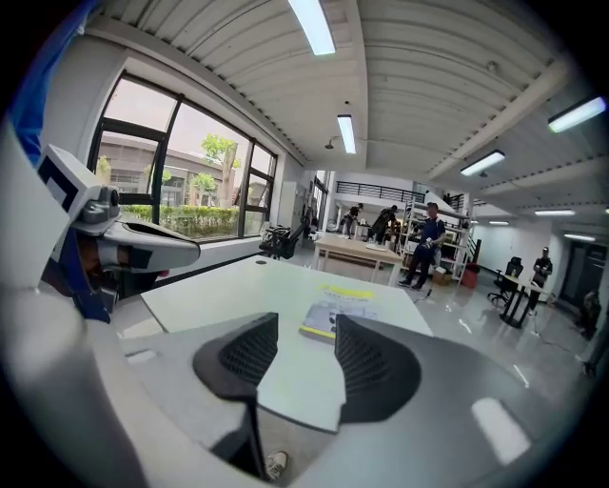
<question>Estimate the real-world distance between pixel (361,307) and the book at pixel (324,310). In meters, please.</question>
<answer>0.142m.</answer>
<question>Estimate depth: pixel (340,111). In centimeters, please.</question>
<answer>185.9cm.</answer>
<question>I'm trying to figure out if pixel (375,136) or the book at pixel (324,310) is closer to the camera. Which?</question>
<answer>The book at pixel (324,310).</answer>
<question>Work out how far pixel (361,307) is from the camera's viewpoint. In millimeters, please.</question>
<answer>430mm.</answer>
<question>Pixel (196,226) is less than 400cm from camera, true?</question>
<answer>Yes.</answer>
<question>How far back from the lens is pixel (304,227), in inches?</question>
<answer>94.2in.</answer>
